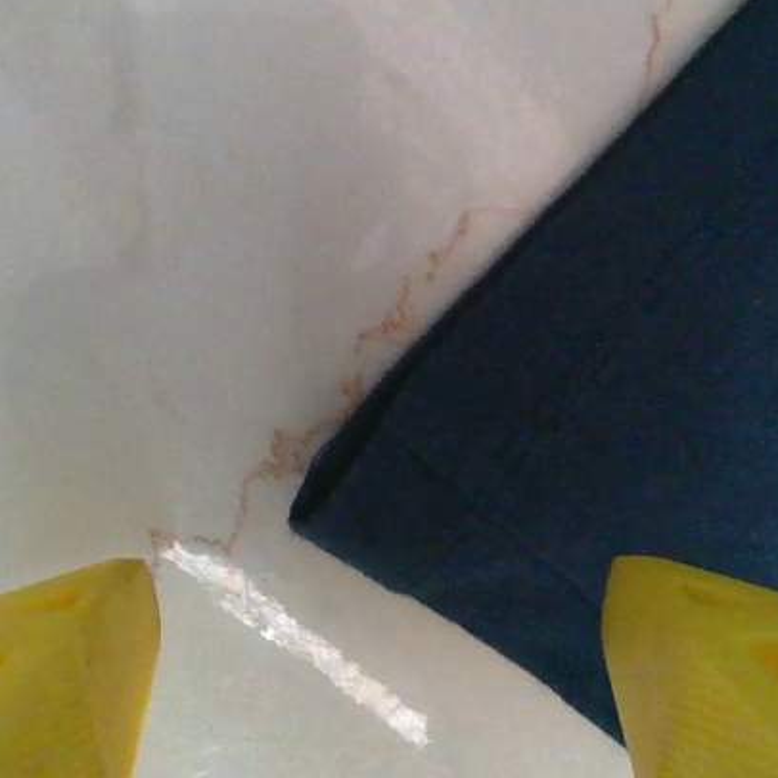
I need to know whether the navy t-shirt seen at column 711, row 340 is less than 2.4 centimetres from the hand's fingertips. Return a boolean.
False
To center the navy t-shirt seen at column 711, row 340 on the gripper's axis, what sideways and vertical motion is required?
Right: 4.7 centimetres, up: 2.3 centimetres
